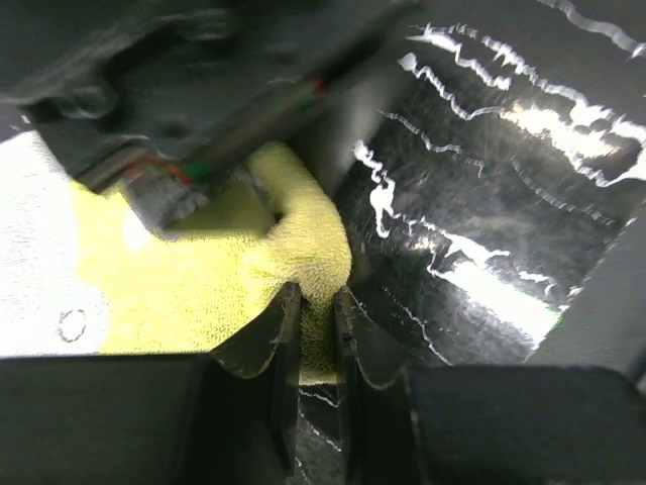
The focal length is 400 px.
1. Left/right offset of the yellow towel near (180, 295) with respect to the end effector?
left by 6.1 centimetres
